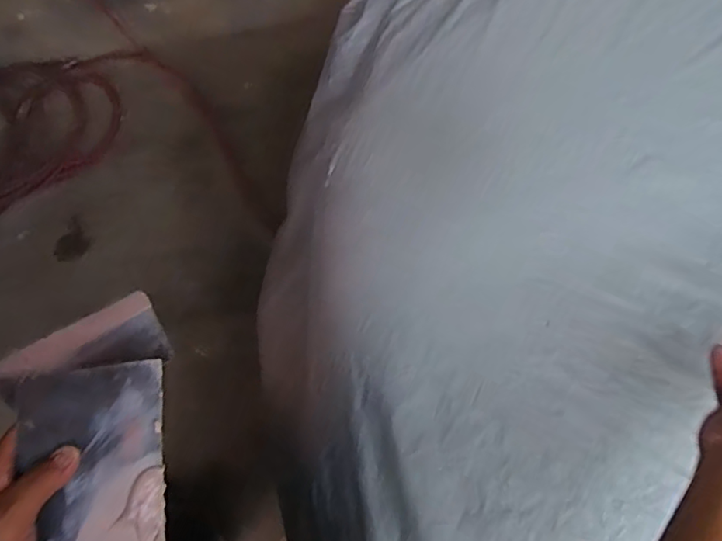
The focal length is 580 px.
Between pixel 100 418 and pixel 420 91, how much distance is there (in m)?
0.620

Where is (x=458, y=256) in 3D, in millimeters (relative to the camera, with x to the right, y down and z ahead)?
(121, -17, 742)

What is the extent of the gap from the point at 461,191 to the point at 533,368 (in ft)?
0.793

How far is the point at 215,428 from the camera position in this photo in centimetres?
141.9

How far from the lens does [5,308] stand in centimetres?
154.5

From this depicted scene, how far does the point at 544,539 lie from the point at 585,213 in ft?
1.219

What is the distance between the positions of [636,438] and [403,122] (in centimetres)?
48.7

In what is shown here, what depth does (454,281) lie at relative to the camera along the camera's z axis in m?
0.733

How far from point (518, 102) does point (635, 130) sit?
0.463 feet

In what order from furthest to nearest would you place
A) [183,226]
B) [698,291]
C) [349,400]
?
[183,226] > [349,400] > [698,291]

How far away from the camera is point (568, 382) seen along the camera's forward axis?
659 millimetres

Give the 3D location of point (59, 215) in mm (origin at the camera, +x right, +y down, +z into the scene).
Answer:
(-877, -161, 1619)

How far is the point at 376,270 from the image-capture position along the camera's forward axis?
30.56 inches

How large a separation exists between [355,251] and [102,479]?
0.480 meters

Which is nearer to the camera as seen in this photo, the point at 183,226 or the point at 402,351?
the point at 402,351

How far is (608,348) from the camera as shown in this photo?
0.661 metres

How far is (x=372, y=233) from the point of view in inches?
31.36

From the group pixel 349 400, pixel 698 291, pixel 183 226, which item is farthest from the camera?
pixel 183 226

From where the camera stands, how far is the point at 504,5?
84.3cm

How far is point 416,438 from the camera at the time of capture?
68.5 cm

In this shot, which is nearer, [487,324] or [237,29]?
[487,324]

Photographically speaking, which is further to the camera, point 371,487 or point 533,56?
point 533,56

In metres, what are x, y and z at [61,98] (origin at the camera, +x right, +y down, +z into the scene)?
(-0.938, -0.538, 1.756)
